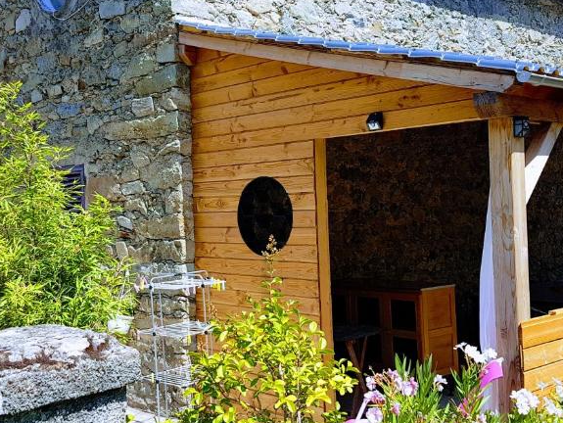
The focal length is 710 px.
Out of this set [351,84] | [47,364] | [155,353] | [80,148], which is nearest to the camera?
[47,364]

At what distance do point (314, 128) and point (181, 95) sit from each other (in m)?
1.57

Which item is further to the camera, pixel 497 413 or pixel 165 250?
pixel 165 250

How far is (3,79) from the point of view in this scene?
28.2 ft

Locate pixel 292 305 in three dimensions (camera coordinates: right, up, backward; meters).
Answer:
(0.05, -0.41, -3.13)

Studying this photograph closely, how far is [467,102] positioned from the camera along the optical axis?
449cm

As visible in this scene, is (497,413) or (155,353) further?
(155,353)

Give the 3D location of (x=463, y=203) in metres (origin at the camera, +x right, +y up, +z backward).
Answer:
(2.59, 0.12, -10.26)

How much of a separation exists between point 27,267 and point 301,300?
2469 mm

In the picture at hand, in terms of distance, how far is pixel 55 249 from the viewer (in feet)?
13.0

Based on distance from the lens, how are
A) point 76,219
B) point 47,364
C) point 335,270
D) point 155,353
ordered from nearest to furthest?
1. point 47,364
2. point 76,219
3. point 155,353
4. point 335,270

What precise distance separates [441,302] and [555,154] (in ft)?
16.2

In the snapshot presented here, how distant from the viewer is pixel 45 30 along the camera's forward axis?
788 centimetres

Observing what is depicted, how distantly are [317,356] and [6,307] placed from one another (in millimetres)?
1799

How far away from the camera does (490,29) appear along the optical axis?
9.69 m

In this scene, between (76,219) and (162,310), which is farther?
(162,310)

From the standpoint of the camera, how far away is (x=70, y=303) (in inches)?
151

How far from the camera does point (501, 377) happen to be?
461 centimetres

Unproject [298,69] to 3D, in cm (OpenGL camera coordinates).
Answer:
(13, 114, -565)

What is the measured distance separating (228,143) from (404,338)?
2.73 m

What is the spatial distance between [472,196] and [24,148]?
742 centimetres

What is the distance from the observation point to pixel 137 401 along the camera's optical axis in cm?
698

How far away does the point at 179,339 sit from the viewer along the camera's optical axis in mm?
6569
